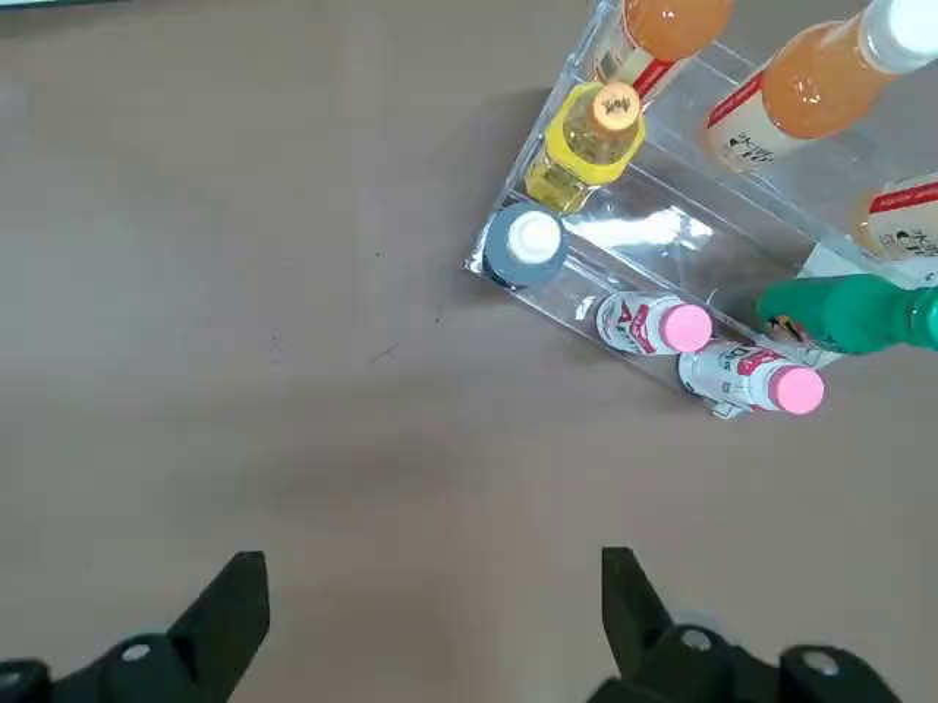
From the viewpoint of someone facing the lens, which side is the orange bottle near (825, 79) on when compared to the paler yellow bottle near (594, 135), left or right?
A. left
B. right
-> A
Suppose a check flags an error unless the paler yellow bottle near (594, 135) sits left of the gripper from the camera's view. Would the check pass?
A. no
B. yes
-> A
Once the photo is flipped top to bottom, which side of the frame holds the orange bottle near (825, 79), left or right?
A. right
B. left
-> A
